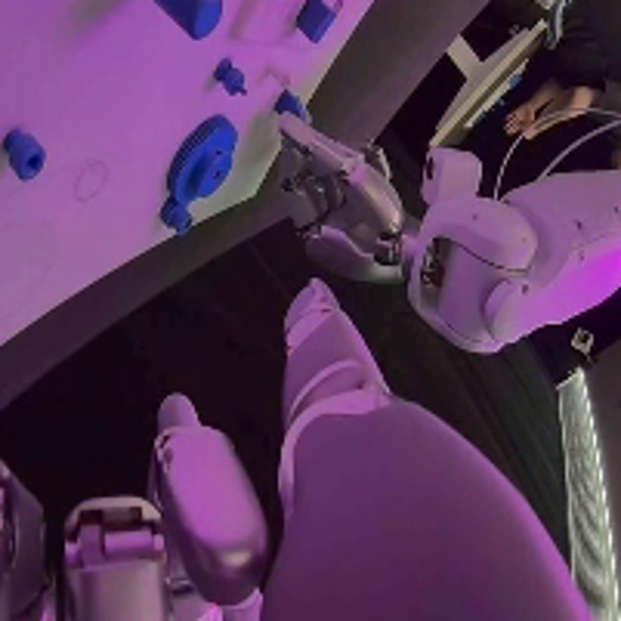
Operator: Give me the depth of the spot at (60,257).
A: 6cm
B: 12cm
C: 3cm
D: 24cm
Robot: D
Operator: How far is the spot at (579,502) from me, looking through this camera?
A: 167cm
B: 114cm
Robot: A
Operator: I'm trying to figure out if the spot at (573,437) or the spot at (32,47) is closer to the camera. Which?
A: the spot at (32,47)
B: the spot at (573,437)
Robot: A
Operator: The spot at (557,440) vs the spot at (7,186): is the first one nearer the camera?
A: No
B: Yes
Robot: A
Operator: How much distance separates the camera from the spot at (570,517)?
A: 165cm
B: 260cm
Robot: A
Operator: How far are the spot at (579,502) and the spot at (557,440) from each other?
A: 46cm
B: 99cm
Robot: A
